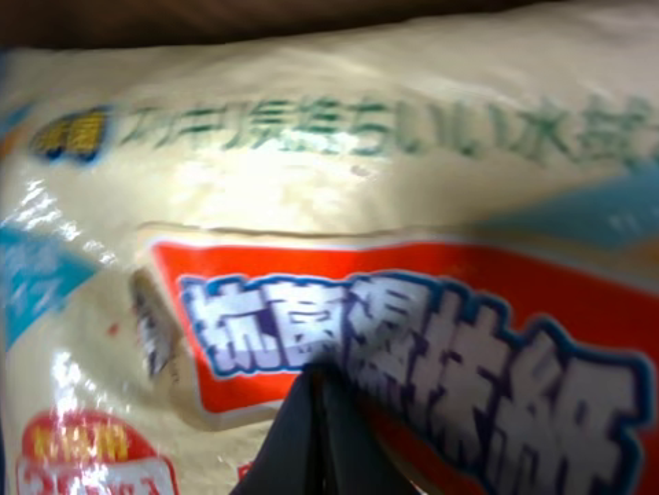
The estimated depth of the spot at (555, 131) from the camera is 0.078 meters.
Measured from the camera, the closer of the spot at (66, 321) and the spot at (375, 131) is the spot at (375, 131).
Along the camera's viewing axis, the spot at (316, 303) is 0.090 meters out.
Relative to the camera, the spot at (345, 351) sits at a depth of 0.089 meters.
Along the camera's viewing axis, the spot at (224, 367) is 0.098 meters out.
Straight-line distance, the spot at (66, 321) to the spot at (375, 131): 0.085 meters.
